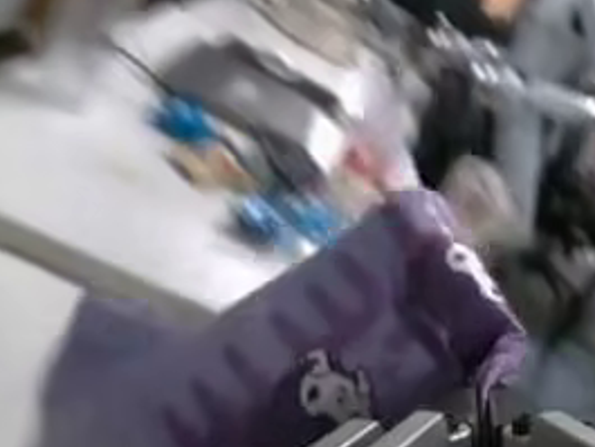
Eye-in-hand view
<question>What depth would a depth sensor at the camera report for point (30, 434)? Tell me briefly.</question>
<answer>About 43.9cm from the camera.</answer>
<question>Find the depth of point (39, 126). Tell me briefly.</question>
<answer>80.6cm.</answer>
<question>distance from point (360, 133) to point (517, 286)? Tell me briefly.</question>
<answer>Close to 327.9cm.</answer>
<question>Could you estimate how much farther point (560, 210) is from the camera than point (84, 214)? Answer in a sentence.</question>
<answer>Depth difference is 308.4cm.</answer>
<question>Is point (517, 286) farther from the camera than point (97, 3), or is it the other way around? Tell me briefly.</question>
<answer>Probably point (517, 286).</answer>
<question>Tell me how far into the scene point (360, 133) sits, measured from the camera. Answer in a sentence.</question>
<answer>It's 80.1cm away.</answer>
